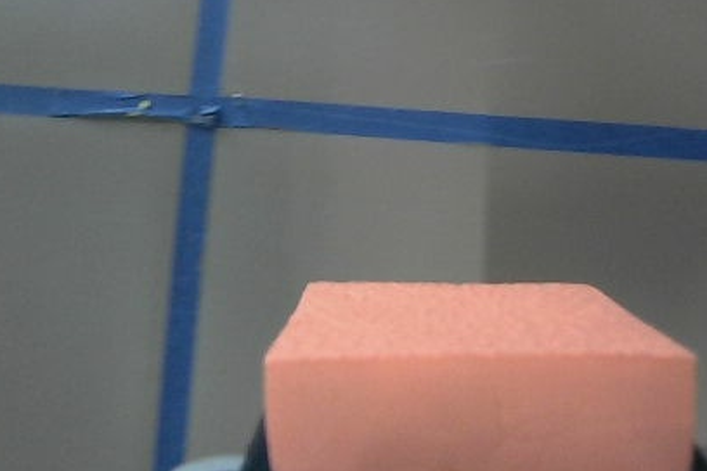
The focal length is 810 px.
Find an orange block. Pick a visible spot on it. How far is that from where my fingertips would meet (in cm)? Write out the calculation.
Where the fingertips would meet: at (457, 406), depth ≈ 16.0 cm
Orange block: at (434, 407), depth ≈ 10.8 cm
Forward = object depth - fingertip depth = 10.8 - 16.0 = -5.2 cm
Right of the fingertips ≈ -0.7 cm
Down from the fingertips ≈ -1.9 cm
Total distance = √(forward² + right² + down²) = √((-5.2)² + (-0.7)² + (-1.9)²) = 5.6 cm
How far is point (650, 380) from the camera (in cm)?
10.8
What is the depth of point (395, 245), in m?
0.25
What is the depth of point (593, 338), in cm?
11.8
